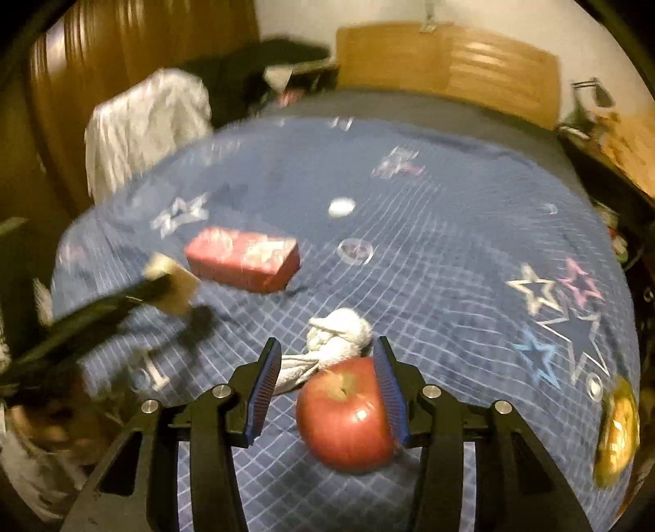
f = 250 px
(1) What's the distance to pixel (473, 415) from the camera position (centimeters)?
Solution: Estimated at 6.5 centimeters.
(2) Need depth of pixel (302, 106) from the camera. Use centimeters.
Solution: Estimated at 102.7 centimeters.
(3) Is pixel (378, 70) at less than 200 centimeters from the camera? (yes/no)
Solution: yes
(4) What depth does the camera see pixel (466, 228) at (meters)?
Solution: Its depth is about 0.306 meters.
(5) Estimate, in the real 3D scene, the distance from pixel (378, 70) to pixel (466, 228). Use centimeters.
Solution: Roughly 158.1 centimeters.
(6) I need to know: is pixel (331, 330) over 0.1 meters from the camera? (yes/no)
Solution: yes
